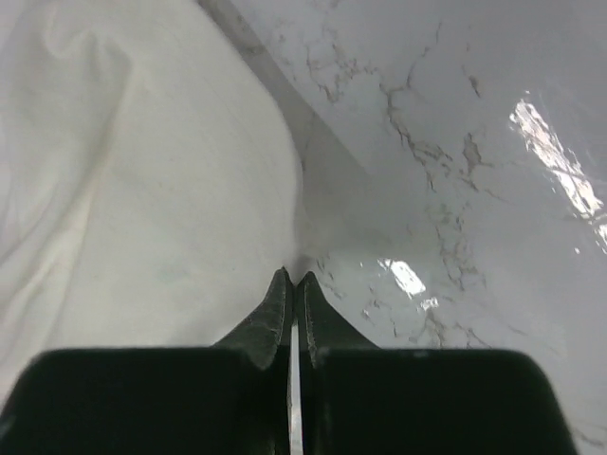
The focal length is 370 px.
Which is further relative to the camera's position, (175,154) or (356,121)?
(175,154)

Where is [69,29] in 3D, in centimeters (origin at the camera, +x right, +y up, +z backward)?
(-10.4, 8.9, -16.4)

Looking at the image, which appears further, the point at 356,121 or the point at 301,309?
the point at 356,121

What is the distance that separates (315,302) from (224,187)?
82mm

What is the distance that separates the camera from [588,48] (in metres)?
0.10

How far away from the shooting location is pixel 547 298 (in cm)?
13.5

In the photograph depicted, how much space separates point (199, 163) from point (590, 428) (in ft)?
0.65

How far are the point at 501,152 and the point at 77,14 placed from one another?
18.1cm

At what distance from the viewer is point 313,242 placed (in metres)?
0.16

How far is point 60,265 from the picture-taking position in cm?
23.8

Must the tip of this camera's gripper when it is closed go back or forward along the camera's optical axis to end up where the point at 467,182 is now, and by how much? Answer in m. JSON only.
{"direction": "back", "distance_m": 0.020}

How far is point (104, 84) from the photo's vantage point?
0.553ft

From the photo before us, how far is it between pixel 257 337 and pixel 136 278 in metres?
0.16

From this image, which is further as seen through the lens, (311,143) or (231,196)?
(231,196)

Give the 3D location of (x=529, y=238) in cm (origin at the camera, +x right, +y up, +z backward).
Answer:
(8.0, -0.3, -12.9)

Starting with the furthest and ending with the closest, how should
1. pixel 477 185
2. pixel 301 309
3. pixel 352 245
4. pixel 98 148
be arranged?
1. pixel 98 148
2. pixel 352 245
3. pixel 477 185
4. pixel 301 309

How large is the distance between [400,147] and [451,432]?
11.6 cm

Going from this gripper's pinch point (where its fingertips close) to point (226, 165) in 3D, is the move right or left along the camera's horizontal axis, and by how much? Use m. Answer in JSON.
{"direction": "left", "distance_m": 0.031}

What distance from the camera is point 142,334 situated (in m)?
0.23

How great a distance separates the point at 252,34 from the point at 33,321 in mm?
268

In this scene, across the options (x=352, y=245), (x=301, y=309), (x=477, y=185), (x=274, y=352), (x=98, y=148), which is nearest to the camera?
(x=274, y=352)

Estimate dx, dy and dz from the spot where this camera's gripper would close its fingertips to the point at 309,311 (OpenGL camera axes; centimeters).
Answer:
(0.4, -0.2, 4.9)

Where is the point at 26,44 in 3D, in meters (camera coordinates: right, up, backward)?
(-0.132, 0.088, -0.176)

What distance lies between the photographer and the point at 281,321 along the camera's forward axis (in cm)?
9.4

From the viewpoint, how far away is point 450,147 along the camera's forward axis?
127 millimetres

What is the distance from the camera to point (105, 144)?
18.4cm

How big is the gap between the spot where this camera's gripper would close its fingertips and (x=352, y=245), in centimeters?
2.8
